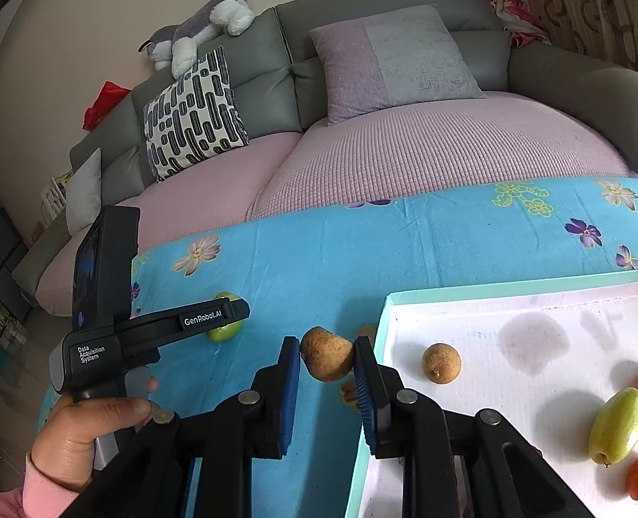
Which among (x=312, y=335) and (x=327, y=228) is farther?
(x=327, y=228)

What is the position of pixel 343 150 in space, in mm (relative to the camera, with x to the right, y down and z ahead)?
(42, -194, 468)

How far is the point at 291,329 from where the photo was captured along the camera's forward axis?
0.231 m

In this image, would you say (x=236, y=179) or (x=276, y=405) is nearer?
(x=276, y=405)

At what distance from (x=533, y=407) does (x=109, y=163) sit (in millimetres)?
1625

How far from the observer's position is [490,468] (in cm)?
4.3

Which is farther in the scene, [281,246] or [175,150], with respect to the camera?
[175,150]

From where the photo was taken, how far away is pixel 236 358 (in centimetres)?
22.7

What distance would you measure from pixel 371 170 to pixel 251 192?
0.265 metres

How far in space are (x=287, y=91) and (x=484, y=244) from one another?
0.825 m

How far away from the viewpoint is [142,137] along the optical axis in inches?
40.01

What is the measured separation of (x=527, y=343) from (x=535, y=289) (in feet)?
0.126

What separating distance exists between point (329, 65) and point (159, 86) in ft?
2.552

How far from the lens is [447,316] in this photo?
185 millimetres

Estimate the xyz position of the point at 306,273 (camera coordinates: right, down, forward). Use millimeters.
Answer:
(-13, 15, 275)

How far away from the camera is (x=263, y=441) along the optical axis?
0.065 m

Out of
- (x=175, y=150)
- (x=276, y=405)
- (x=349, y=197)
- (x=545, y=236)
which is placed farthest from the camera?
(x=175, y=150)

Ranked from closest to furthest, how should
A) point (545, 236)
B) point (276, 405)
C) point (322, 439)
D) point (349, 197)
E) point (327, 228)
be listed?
point (276, 405) < point (322, 439) < point (545, 236) < point (327, 228) < point (349, 197)

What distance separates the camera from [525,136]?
331 millimetres

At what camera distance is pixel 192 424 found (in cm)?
6.8

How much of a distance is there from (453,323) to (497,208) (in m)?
0.154

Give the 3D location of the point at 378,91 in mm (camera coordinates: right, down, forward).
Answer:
(137, -395, 557)

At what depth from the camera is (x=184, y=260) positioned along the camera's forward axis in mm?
374
